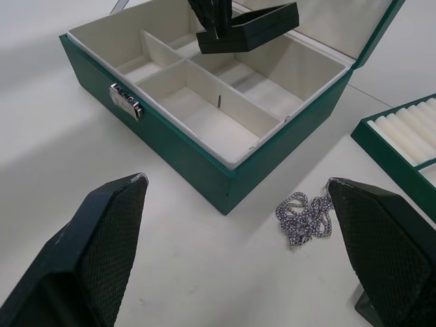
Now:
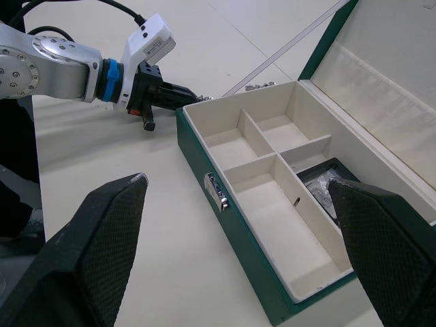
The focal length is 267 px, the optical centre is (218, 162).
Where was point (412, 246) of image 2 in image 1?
on the gripper
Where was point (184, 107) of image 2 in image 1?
[68, 31]
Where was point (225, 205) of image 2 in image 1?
[139, 110]
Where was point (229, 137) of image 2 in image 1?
[136, 65]
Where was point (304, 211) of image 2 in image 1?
[229, 108]
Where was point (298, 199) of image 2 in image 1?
[219, 97]
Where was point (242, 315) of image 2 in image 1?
[192, 215]
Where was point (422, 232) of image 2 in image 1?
on the gripper
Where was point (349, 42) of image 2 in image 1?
out of view
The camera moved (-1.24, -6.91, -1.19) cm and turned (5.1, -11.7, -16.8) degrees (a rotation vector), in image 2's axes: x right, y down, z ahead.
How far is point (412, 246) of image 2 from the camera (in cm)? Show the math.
In image 1: it moves with the camera, so can't triangulate
Estimated depth: about 6.1 cm
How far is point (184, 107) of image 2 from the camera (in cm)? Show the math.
In image 1: (68, 31)
Lens distortion: small
Without the rotation = (68, 31) rotated by (-5.1, 11.7, 16.8) degrees = (172, 41)
Parallax in y = 41 - 107 = -66 px
Pixels from centre = 41 - 162 = -121 px
Depth = (focal length * move down - pixels from centre * move ahead) / parallax = (267 * (-6.91) - (-121) * (-1.19)) / (-66) = (-1844.97 - 143.99) / (-66) = -1988.96 / (-66) = 30.1 cm
